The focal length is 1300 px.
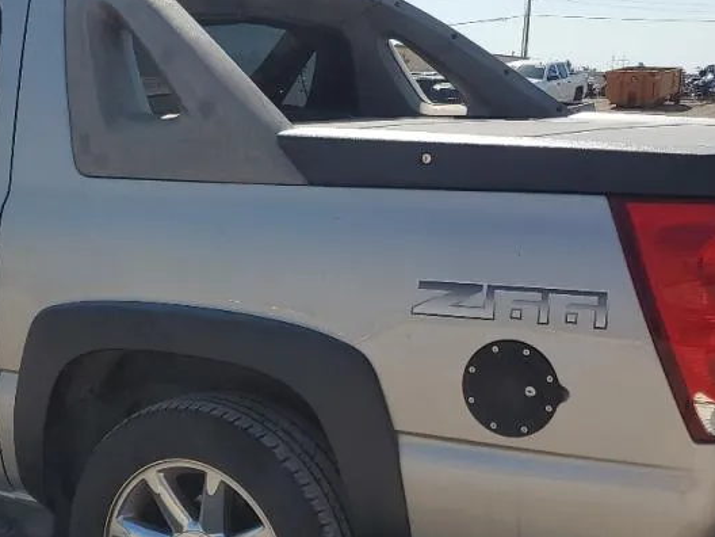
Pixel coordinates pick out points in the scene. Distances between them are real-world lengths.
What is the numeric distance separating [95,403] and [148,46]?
962 mm

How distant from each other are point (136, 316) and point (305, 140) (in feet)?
1.96

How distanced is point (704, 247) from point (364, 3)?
7.35 feet

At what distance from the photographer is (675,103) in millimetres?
51189

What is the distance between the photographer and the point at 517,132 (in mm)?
3208

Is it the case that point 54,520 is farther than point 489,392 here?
Yes

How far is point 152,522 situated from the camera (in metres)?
3.32

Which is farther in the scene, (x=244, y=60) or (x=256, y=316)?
(x=244, y=60)

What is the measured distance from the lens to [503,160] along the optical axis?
2.74 metres

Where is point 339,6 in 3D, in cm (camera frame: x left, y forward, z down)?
(7, 448, -87)

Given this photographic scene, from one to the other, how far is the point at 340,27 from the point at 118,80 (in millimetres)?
1273

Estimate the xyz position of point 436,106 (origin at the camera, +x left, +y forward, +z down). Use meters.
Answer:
(-0.27, 4.80, -0.57)

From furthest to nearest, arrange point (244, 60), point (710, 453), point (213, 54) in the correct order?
point (244, 60), point (213, 54), point (710, 453)

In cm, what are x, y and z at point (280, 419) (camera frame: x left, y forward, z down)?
(18, 308, 36)

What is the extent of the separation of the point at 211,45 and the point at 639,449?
4.72 ft

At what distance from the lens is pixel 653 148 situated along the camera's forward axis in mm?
2695

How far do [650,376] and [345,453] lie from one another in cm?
69

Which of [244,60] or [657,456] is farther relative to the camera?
[244,60]

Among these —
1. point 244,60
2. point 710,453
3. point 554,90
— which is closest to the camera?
point 710,453

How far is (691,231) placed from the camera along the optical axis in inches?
102

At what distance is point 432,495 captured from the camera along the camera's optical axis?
9.26 ft

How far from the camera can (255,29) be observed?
4188 mm

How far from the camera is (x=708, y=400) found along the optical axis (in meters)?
2.61
